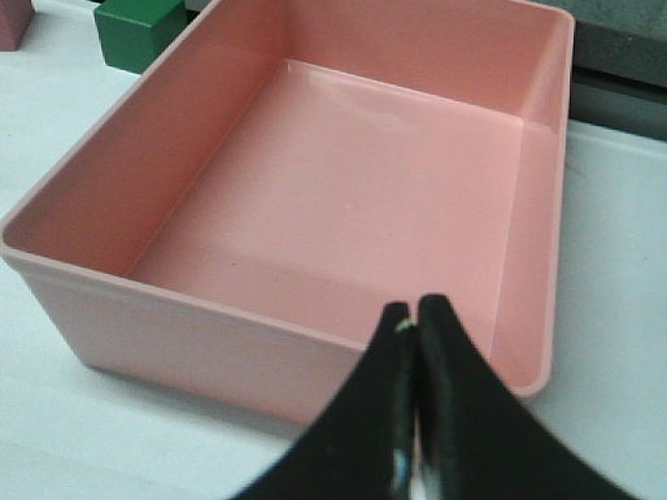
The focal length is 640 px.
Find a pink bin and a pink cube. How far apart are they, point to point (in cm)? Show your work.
Pink bin: pixel (341, 148), depth: about 48.2 cm
Pink cube: pixel (21, 7), depth: about 52.1 cm
Gap across the image: about 28.7 cm
Depth gap = 52.1 - 48.2 = 3.9 cm
Straight-line distance = sqrt(gap across the image^2 + depth gap^2) = sqrt(28.7^2 + 3.9^2) = 29.0 cm
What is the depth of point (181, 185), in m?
0.419
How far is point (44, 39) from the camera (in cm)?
52.7
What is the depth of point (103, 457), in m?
0.306
